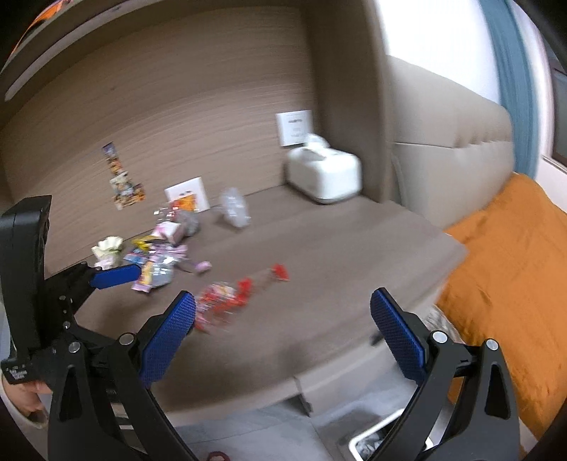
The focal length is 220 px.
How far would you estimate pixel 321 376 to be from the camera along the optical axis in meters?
0.205

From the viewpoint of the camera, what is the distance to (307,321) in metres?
0.233

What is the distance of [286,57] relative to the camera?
0.402 m

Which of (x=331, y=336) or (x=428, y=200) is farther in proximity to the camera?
(x=428, y=200)

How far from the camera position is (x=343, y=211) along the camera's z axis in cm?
41.6

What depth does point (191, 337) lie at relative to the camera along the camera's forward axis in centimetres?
22.7

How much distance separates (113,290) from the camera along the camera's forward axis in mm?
306

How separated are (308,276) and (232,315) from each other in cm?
11.4

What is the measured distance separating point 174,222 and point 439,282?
485mm

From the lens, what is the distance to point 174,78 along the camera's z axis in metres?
0.339

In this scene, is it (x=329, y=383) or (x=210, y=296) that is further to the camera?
(x=329, y=383)

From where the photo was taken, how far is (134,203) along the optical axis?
1.433ft

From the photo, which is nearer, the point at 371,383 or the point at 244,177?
the point at 244,177

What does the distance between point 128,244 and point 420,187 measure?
0.801 m

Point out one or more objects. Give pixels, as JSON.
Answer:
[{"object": "white-rimmed bin", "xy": [372, 443]}]

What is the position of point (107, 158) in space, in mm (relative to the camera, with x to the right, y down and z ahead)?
(-401, -170, 356)

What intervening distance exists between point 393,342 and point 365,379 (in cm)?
55.9

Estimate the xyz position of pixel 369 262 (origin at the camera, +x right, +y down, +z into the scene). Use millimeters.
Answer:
(126, 43, 295)
